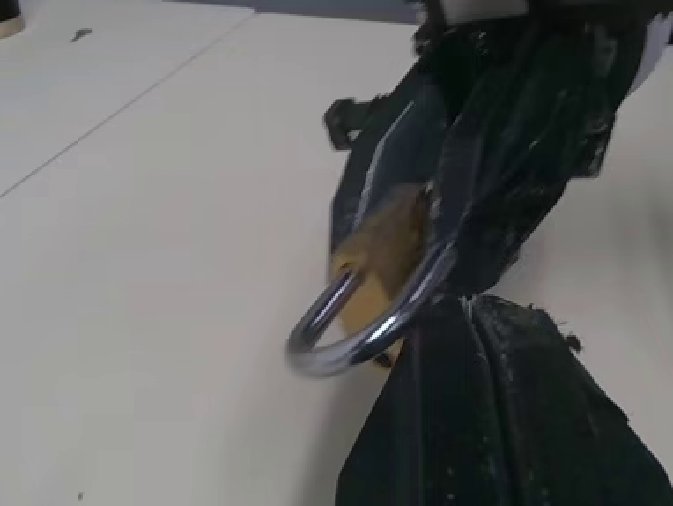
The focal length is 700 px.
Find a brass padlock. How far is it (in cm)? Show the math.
Pixel: (383, 249)
Edge pixels: (355, 231), (405, 281)
Size in pixels = sqrt((405 - 355)^2 + (281 - 231)^2) = 71 px
Physical size ≈ 1.1 cm
Distance from the camera = focal length * physical size / size in pixels = 700 * 1.1 / 71 = 10.8 cm
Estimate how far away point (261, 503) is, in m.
0.22
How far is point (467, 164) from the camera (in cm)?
11.5
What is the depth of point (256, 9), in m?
0.63
